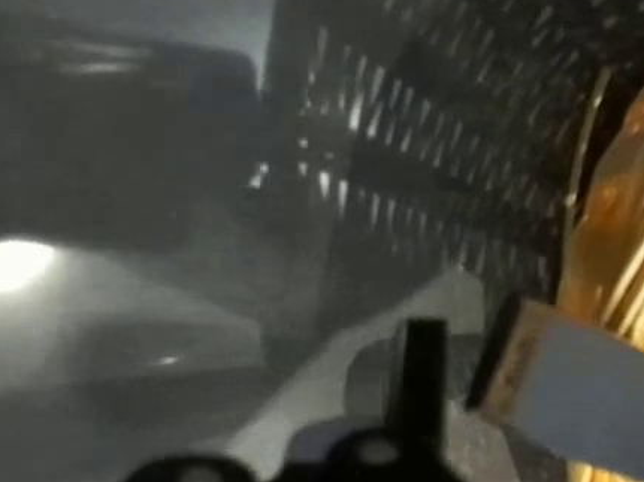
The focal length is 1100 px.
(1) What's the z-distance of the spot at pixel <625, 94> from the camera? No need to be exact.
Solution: 0.25 metres
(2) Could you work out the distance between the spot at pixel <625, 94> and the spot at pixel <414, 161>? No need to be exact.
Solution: 0.06 metres
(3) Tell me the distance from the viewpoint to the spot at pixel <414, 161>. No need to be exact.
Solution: 0.22 metres
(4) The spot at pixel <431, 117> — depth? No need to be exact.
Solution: 0.22 metres
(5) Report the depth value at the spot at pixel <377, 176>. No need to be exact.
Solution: 0.22 metres
